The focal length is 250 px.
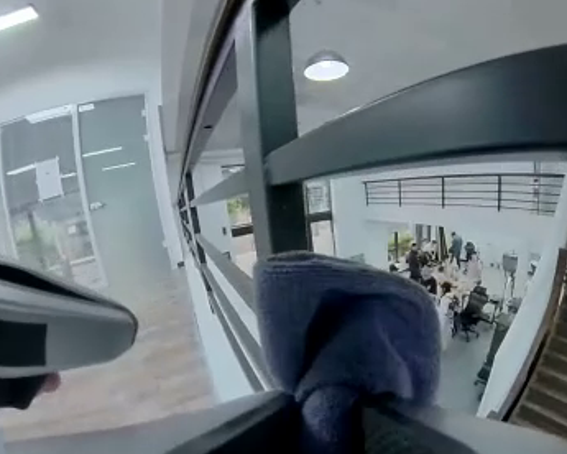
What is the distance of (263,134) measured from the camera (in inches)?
9.14

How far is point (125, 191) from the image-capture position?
319.6 cm

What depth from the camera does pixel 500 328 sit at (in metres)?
3.29

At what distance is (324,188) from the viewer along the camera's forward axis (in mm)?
8854

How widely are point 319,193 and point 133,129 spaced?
256.16 inches

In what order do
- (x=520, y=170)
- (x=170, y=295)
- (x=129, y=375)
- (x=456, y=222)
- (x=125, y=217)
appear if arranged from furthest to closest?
1. (x=456, y=222)
2. (x=520, y=170)
3. (x=125, y=217)
4. (x=170, y=295)
5. (x=129, y=375)

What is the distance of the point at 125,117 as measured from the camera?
10.232 ft

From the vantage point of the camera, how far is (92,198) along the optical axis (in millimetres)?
3012

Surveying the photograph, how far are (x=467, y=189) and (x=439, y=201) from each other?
90.3 centimetres

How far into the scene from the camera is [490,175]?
15.719 feet

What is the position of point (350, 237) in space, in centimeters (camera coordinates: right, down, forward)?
(248.3, 35.9, 902.3)

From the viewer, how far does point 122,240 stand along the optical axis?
3188mm

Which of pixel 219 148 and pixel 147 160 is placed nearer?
pixel 147 160

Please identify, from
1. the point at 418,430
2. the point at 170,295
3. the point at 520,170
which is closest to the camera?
the point at 418,430

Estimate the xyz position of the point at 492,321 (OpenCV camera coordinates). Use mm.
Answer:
(4996, 2129, 4447)

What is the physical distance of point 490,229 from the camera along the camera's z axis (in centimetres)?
487.3

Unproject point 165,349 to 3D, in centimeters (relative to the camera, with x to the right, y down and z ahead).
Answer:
(-72.7, 69.8, 132.6)

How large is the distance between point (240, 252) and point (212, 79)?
7.39m

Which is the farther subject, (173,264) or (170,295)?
(173,264)

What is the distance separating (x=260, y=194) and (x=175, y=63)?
2801 mm

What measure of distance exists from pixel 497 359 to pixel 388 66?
18.950 ft

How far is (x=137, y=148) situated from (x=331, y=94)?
4961 millimetres
